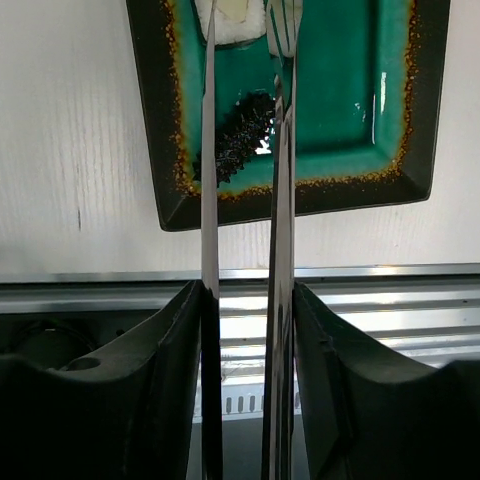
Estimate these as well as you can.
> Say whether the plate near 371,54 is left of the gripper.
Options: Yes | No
No
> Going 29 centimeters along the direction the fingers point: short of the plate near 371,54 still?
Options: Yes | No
No
